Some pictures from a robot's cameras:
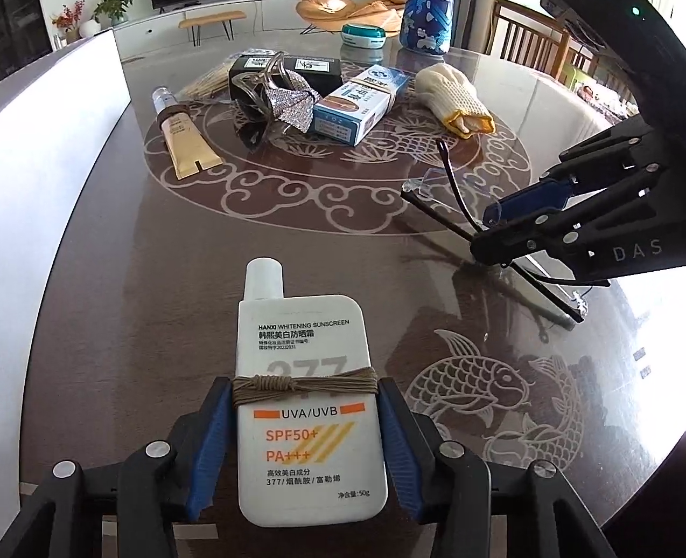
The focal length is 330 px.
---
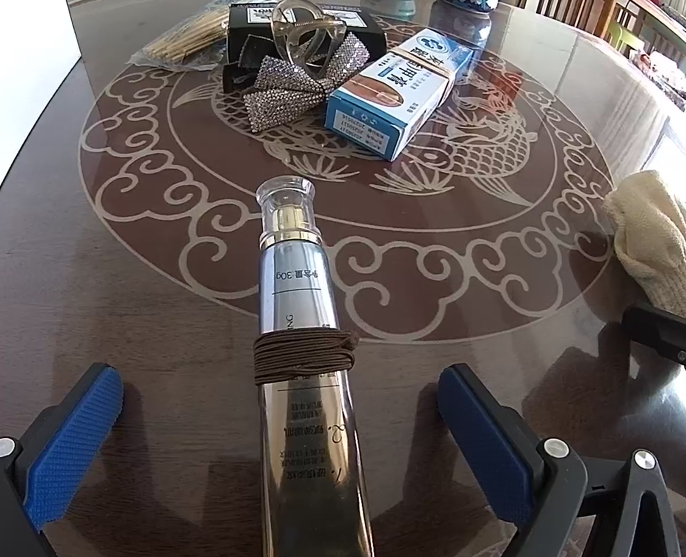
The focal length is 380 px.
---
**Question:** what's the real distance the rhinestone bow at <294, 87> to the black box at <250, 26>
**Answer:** 6.2 centimeters

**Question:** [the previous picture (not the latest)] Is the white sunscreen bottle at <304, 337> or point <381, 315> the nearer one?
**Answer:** the white sunscreen bottle at <304, 337>

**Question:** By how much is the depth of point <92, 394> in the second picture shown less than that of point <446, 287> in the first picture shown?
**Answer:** 8.7 centimeters

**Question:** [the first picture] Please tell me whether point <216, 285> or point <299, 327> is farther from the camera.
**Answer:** point <216, 285>

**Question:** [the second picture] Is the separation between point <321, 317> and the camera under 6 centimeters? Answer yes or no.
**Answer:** no

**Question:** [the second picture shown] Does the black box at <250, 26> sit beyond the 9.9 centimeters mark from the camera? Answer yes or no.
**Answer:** yes

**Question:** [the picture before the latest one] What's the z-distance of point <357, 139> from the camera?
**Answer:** 23.4 centimeters

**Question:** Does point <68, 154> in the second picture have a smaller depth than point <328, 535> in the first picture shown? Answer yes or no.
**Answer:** no

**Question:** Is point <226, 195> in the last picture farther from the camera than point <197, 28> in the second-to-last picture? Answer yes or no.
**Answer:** no

